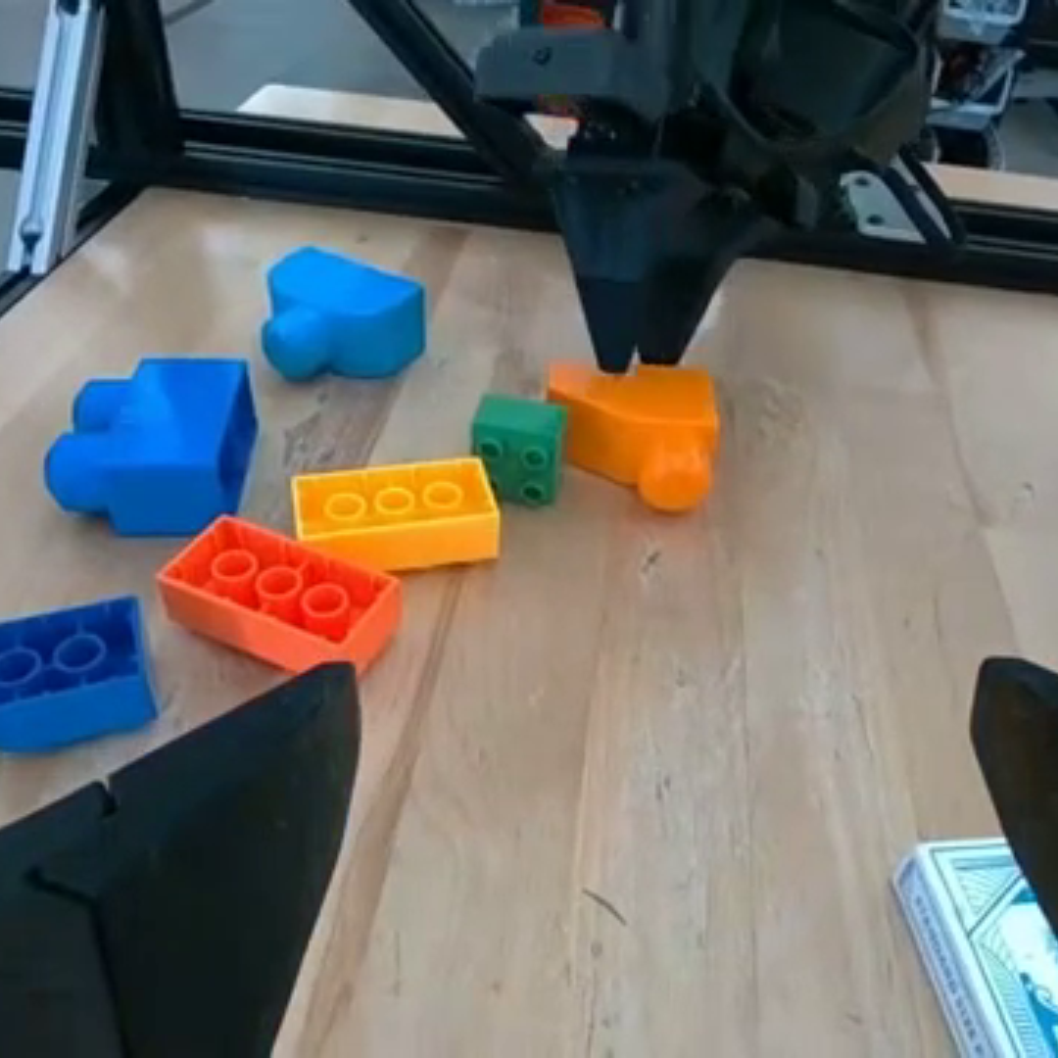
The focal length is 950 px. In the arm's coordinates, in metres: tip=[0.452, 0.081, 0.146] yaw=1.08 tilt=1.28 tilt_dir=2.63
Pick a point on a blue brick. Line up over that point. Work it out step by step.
Blue brick: pixel (145, 468)
Spot straight below the gripper: below the image
Offset right in the image ≈ -0.142 m
Offset up in the image ≈ 0.176 m
Image right, in the arm's axes = (cos(yaw), sin(yaw)) = (cos(1.08), sin(1.08)) = (0.471, 0.882)
Image up, in the arm's axes = (-sin(yaw), cos(yaw)) = (-0.882, 0.471)
Move = offset right · image right + offset up · image up = -0.142 · (0.471, 0.882) + 0.176 · (-0.882, 0.471) = (-0.222, -0.042) m
Goal = tip + move = (0.452, 0.081) + (-0.222, -0.042) = (0.230, 0.039) m
Distance to move = √((-0.222)² + (-0.042)²) = 0.226 m
Lined up to begin with (within 0.02 m)? 0.226 ≥ 0.02, so no
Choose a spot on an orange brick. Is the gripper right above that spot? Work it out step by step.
Orange brick: pixel (268, 598)
Spot straight below the gripper: below the image
Offset right in the image ≈ -0.093 m
Offset up in the image ≈ 0.132 m
Image right, in the arm's axes = (cos(yaw), sin(yaw)) = (cos(1.08), sin(1.08)) = (0.471, 0.882)
Image up, in the arm's axes = (-sin(yaw), cos(yaw)) = (-0.882, 0.471)
Move = offset right · image right + offset up · image up = -0.093 · (0.471, 0.882) + 0.132 · (-0.882, 0.471) = (-0.160, -0.020) m
Goal = tip + move = (0.452, 0.081) + (-0.160, -0.020) = (0.292, 0.061) m
Distance to move = √((-0.160)² + (-0.020)²) = 0.161 m
Lined up (within 0.02 m)? 0.161 ≥ 0.02, so no
